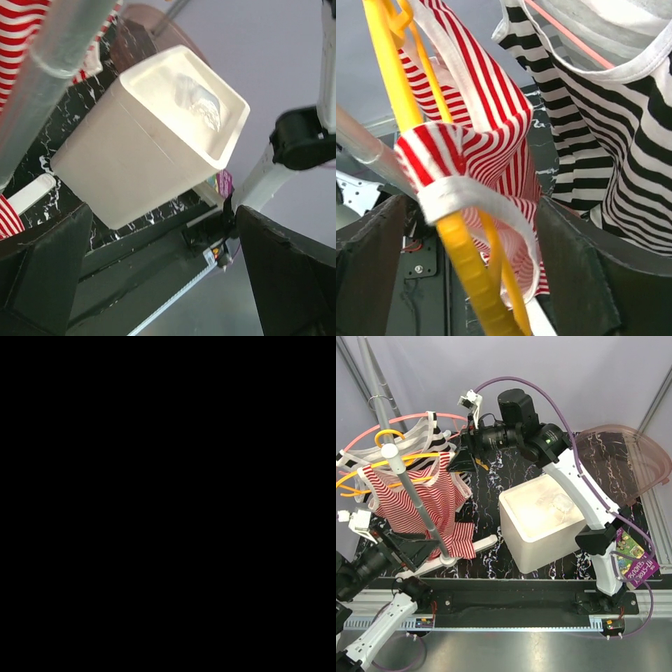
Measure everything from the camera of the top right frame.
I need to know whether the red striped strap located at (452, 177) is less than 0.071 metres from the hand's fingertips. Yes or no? yes
